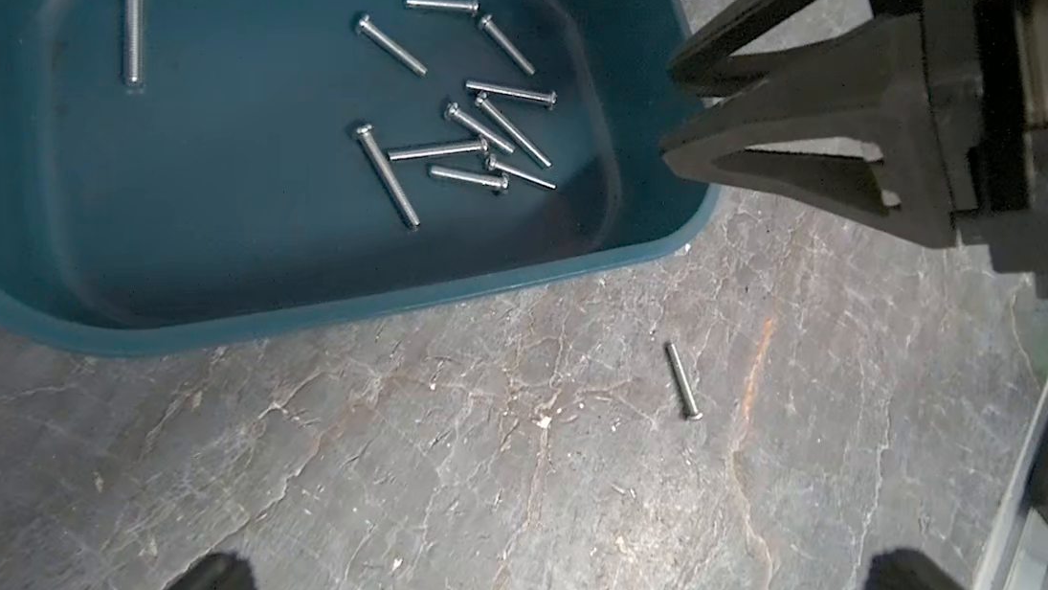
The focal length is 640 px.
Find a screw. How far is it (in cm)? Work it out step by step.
Pixel: (361, 129)
Endpoints: (360, 125), (413, 228)
Span in pixels = √((413 − 360)² + (228 − 125)²) = 116 px
True span ≈ 4.4 cm
Distance = focal length × true span ÷ span in pixels = 640 × 4.4 ÷ 116 = 24.3 cm
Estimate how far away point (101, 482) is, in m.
0.193
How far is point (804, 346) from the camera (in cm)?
32.4
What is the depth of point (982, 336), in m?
0.384
